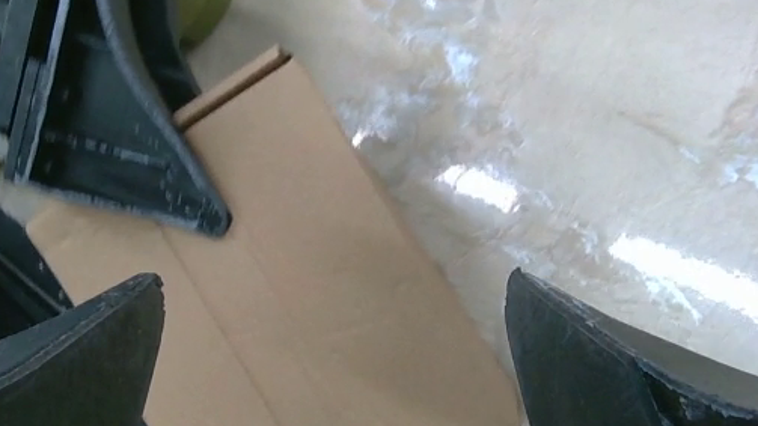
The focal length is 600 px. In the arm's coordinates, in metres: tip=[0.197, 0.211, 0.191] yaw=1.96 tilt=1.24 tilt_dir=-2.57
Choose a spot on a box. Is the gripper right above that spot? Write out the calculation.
Box: at (329, 387)
Going straight down, the gripper lands at: (454, 329)
Offset right in the image ≈ -0.051 m
Offset up in the image ≈ -0.022 m
Image right, in the arm's axes = (cos(yaw), sin(yaw)) = (cos(1.96), sin(1.96)) = (-0.379, 0.925)
Image up, in the arm's axes = (-sin(yaw), cos(yaw)) = (-0.925, -0.379)
Move = offset right × image right + offset up × image up = -0.051 × (-0.379, 0.925) + (-0.022) × (-0.925, -0.379) = (0.040, -0.039) m
New position = tip + move = (0.197, 0.211) + (0.040, -0.039) = (0.237, 0.172) m
Distance to move = √(0.040² + (-0.039)²) = 0.056 m
Lined up (within 0.02 m)? 0.056 ≥ 0.02, so no
